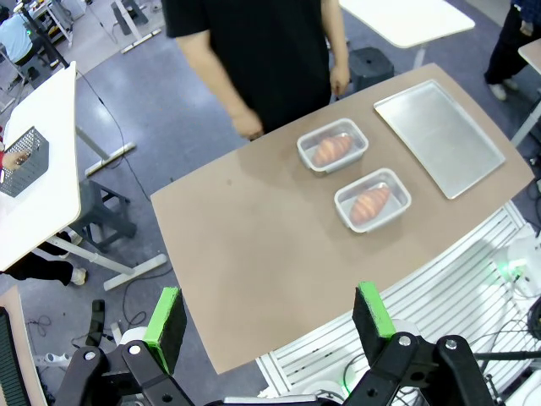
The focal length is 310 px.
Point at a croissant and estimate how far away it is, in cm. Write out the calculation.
Location: (368, 205)
Edges: (360, 194), (379, 213)
Size in the image = √((379 - 360)² + (213 - 194)²) = 27 px
True size ≈ 7.3 cm
Depth = focal length · true size / size in the image = 310 · 7.3 / 27 = 83.8 cm
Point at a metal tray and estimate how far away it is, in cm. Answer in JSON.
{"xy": [455, 151], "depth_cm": 85.7}
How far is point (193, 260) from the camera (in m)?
0.851
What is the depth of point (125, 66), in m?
2.750
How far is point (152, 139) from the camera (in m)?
2.243
